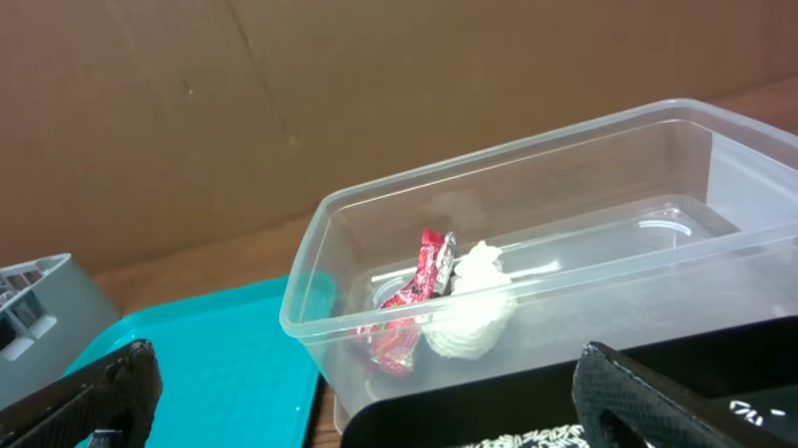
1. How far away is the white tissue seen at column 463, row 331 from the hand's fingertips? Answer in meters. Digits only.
0.16
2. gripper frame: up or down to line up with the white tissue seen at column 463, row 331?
down
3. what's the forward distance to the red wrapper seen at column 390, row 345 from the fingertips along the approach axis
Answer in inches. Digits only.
5
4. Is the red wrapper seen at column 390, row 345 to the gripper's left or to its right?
right
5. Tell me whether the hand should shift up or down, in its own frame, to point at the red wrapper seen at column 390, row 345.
down
